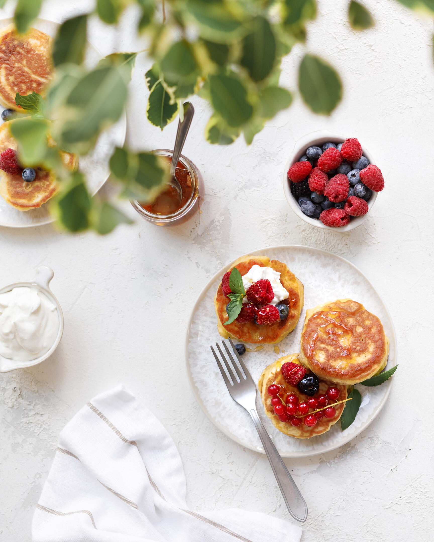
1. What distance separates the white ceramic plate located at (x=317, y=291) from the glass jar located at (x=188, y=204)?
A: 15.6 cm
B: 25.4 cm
A
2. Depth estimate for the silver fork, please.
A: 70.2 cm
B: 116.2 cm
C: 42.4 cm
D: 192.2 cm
A
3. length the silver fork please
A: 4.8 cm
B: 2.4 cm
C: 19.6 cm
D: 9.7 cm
C
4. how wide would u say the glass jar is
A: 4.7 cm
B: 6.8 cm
B
